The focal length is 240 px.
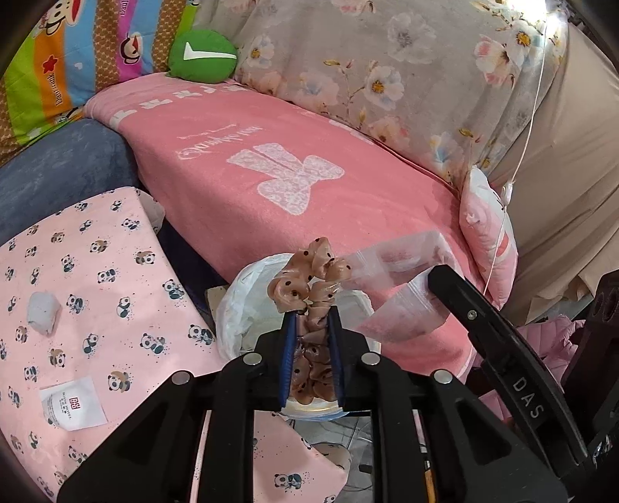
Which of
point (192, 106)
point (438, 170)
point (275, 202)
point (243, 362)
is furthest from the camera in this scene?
point (438, 170)

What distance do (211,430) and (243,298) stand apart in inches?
11.39

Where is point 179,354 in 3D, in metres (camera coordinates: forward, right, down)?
(0.254, -0.169, 0.133)

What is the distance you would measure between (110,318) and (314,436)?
3.125 ft

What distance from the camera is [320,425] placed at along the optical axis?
0.84 meters

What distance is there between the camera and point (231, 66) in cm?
85.7

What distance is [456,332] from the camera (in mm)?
404

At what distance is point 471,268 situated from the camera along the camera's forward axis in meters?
0.64

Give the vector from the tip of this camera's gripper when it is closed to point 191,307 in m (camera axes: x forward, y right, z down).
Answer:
(0.174, -0.169, 0.045)

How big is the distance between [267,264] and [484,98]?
0.91 m

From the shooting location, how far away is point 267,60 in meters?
0.80

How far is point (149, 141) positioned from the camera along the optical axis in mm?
455

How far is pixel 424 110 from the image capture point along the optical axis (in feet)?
2.27

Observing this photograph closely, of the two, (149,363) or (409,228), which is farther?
(409,228)

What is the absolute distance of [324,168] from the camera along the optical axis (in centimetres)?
59.0

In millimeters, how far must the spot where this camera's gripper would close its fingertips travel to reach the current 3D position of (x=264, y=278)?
264

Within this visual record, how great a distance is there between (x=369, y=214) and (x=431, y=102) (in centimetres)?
56.5

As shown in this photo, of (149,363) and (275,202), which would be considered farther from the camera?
(275,202)

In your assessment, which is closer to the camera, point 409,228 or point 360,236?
point 360,236

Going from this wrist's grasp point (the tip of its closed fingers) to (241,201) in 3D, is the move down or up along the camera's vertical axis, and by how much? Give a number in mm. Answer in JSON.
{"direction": "up", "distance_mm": 127}

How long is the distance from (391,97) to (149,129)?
81.6 centimetres

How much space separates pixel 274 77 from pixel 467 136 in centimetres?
85.1

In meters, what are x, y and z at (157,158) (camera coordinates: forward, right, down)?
(0.457, -0.368, -0.224)

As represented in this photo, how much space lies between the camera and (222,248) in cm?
50.3

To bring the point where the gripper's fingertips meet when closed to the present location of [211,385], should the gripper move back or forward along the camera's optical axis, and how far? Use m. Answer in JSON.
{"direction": "back", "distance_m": 0.061}

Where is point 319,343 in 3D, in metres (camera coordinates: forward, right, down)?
(0.116, 0.005, 0.047)

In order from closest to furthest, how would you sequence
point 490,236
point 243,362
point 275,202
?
point 243,362 < point 275,202 < point 490,236
